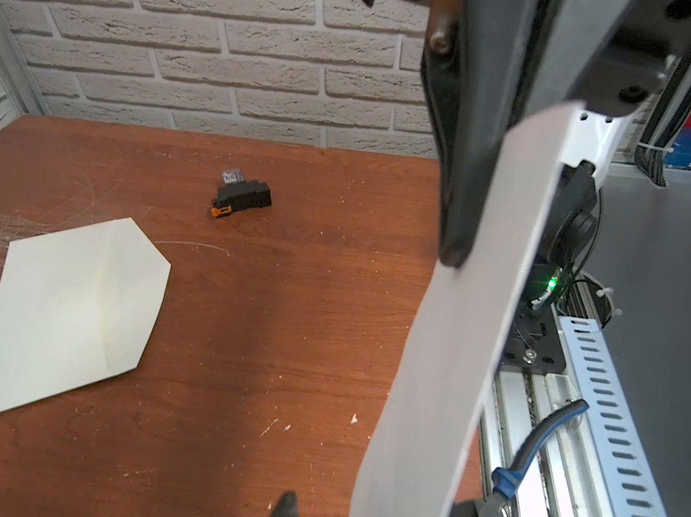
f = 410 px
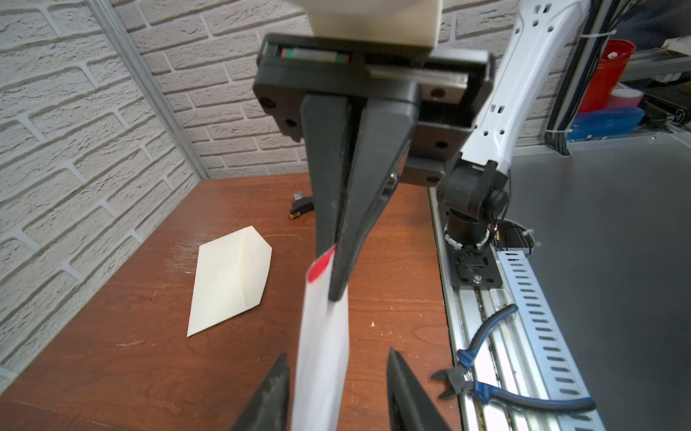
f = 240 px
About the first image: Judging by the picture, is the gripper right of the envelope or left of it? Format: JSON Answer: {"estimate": "right"}
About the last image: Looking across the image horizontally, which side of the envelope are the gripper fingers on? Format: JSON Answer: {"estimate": "right"}
